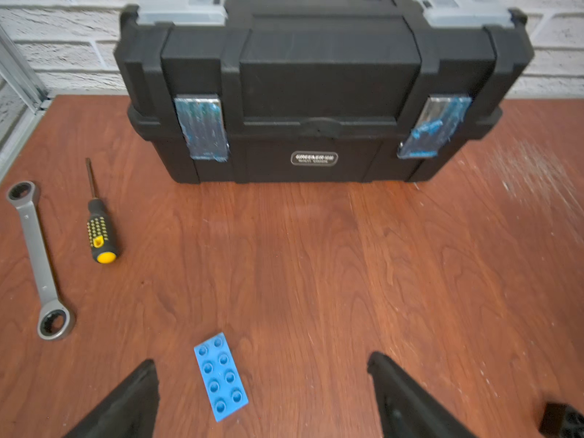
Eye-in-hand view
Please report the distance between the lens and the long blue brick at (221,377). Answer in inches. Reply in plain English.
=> 8.7 inches, roughly.
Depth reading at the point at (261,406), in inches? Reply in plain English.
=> 9.1 inches or so.
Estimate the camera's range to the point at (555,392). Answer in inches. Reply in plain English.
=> The camera is 10.4 inches from the point at (555,392).
